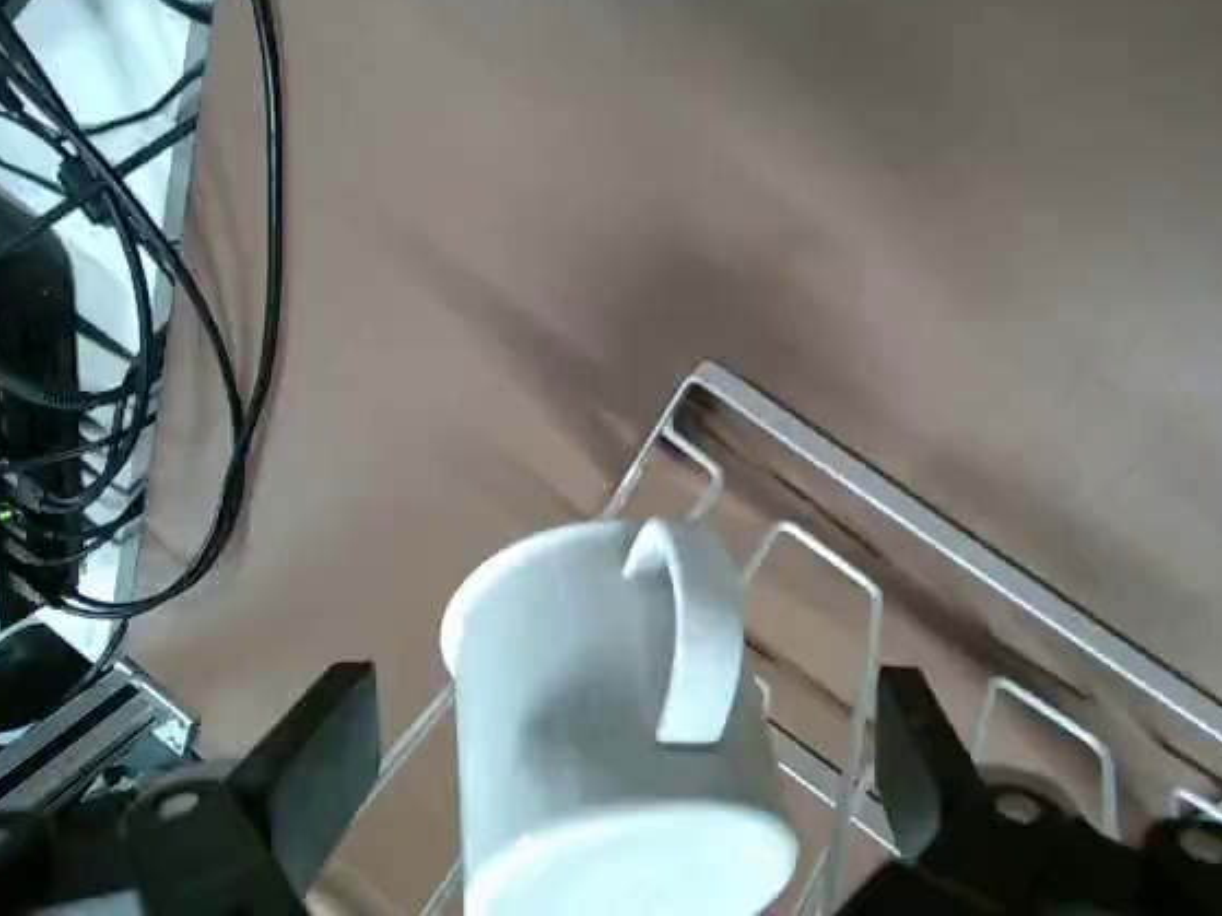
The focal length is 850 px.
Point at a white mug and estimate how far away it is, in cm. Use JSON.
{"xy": [619, 733], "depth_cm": 14.9}
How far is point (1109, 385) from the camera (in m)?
0.234
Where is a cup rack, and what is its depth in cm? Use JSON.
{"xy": [1004, 576], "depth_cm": 26.7}
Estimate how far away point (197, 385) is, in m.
0.402
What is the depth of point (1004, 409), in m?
0.248
